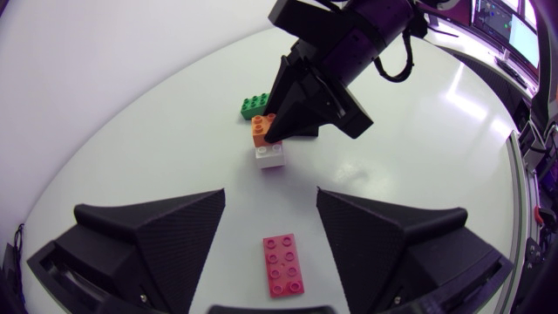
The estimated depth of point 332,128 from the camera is 288 mm.
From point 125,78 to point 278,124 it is 492 mm.
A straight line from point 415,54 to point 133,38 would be 840 mm long.
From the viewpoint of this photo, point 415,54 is 467 mm away.
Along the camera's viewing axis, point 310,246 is 179 mm out.
